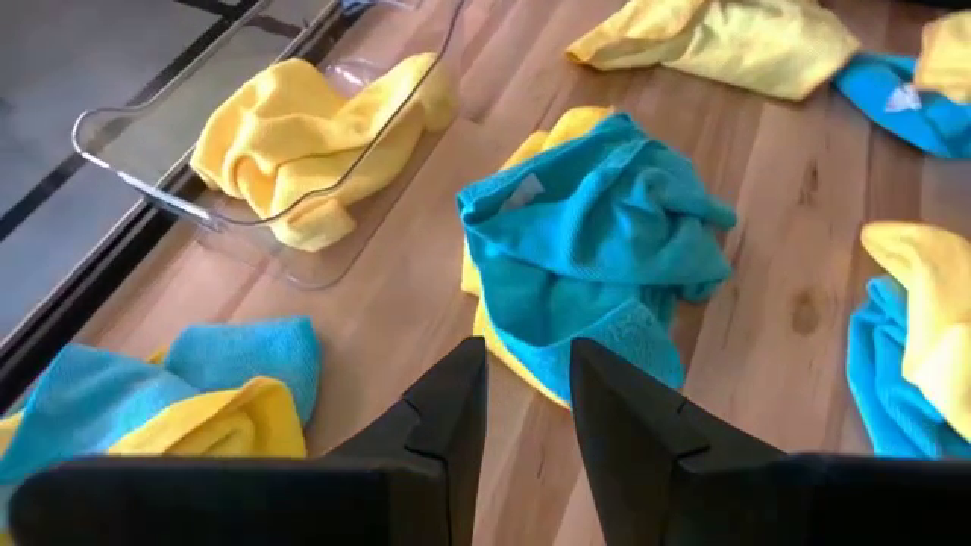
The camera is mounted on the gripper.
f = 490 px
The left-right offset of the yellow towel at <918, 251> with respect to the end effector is 10 inches right.
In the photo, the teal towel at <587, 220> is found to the right of the gripper.
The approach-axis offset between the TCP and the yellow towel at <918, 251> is 8 inches.
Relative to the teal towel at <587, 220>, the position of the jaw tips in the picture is lower.
